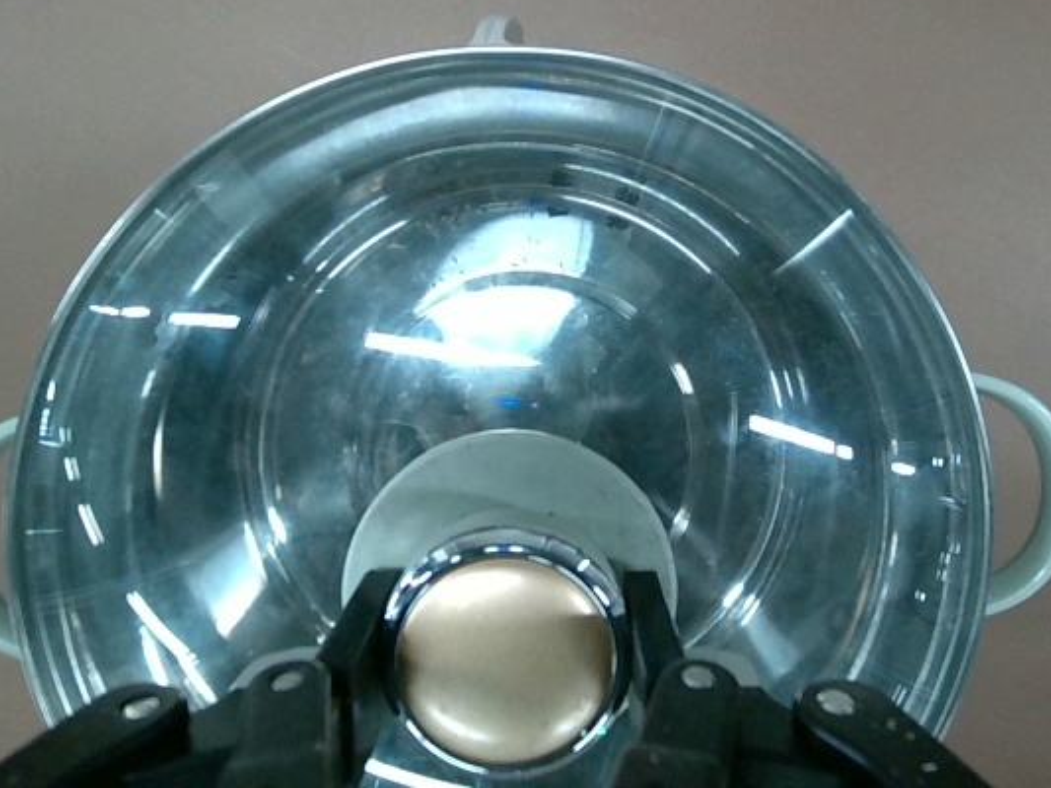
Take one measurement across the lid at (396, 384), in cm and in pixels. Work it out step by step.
Actual span ≈ 23.6 cm
Edge pixels: (34, 381), (970, 391)
Apparent span = √((970 - 34)² + (391 - 381)²) = 936 px
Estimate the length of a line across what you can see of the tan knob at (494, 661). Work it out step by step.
Actual span ≈ 3.9 cm
Edge pixels: (397, 661), (614, 661)
Apparent span = 614 - 397 = 217 px
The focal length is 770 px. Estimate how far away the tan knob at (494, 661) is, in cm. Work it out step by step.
Distance = focal length × actual span / apparent span = 770 × 3.9 / 217 = 13.8 cm
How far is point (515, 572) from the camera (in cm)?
13.6
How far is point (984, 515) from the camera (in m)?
0.198
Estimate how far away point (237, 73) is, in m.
0.315
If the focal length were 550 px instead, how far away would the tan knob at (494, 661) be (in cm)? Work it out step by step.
Distance = focal length × actual span / apparent span = 550 × 3.9 / 217 = 9.9 cm
